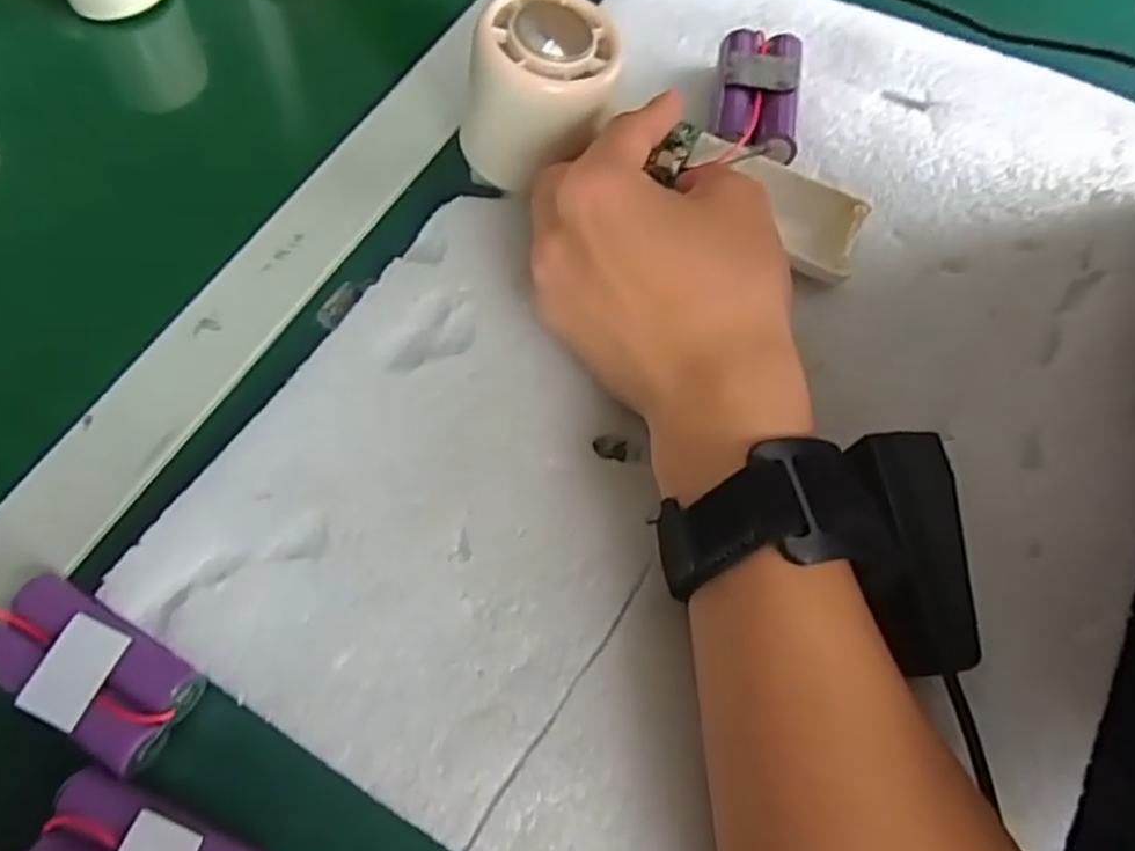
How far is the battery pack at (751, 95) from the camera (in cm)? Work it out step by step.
Opposite edges: (781, 33), (782, 163)
Physical size ~ 5.6 cm
Size in the image = sqrt((782 - 781)**2 + (163 - 33)**2) = 130 px
Focal length ~ 780 px
Distance from the camera = focal length * physical size / size in the image = 780 * 5.6 / 130 = 33.6 cm
